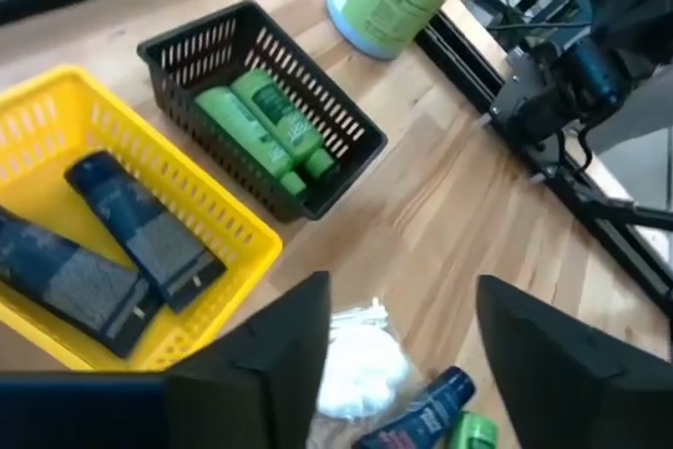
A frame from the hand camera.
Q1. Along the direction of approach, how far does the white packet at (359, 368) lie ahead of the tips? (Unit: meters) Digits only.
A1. 0.126

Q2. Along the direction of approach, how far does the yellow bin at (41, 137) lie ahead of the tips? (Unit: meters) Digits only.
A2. 0.130

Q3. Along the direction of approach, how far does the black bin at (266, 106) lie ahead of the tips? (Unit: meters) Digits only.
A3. 0.233

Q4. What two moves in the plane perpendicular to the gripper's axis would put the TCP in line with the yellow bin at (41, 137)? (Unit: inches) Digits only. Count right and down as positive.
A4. -7.6, -1.0

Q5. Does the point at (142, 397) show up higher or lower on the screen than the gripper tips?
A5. lower

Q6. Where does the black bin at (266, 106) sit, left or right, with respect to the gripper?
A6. left

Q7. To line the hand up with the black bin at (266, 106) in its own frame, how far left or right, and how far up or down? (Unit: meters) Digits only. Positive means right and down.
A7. -0.091, -0.037

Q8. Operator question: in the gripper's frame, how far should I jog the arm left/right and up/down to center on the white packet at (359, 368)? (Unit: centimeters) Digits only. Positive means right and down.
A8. -1.6, 12.6

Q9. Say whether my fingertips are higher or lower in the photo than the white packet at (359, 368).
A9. higher

